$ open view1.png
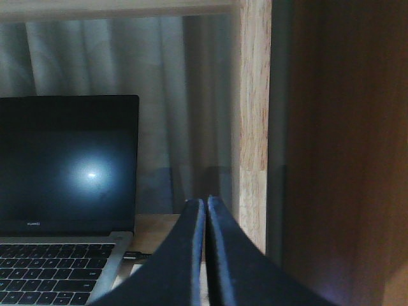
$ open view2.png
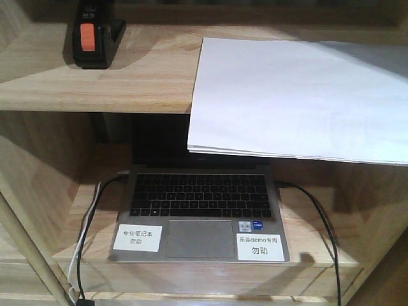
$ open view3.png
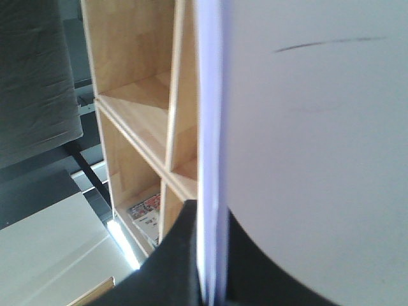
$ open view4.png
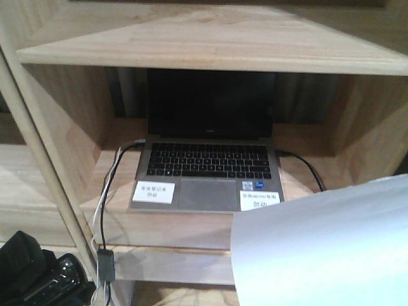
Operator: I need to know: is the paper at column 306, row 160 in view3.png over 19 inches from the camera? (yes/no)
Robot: no
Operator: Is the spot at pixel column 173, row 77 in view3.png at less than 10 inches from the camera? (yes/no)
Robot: no
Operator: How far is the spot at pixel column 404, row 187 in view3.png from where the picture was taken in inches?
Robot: 8.4 inches
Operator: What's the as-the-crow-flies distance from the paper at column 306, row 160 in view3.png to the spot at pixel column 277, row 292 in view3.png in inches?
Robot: 6.8 inches
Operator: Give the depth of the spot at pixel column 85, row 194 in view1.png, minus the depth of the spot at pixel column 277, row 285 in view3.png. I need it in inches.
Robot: 17.5 inches
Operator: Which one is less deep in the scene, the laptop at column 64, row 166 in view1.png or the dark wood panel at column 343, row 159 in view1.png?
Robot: the dark wood panel
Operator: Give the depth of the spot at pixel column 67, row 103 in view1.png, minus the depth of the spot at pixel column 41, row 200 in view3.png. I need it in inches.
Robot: -60.2 inches
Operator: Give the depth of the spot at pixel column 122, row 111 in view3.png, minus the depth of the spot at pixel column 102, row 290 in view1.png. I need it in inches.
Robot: 16.3 inches
